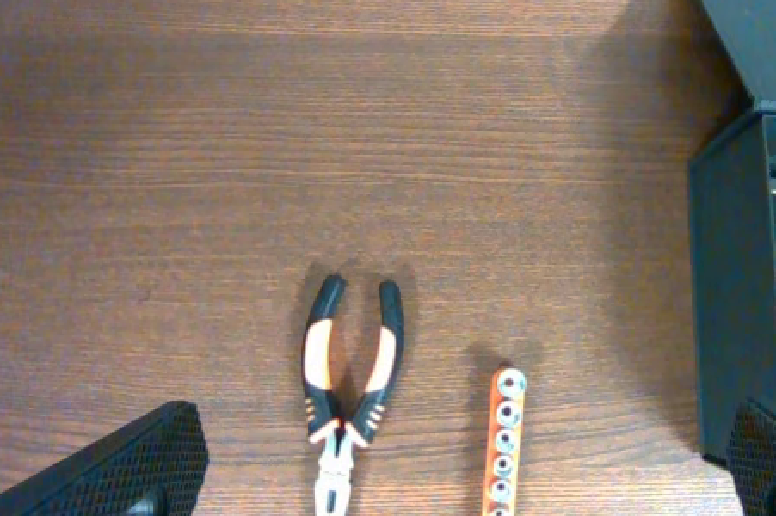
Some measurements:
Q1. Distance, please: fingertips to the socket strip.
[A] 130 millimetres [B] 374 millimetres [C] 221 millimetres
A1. [C] 221 millimetres

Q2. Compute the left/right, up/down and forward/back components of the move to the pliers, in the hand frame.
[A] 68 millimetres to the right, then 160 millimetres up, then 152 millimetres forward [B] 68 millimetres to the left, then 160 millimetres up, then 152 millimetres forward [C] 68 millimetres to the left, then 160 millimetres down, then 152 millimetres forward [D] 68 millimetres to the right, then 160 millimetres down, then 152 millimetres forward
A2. [C] 68 millimetres to the left, then 160 millimetres down, then 152 millimetres forward

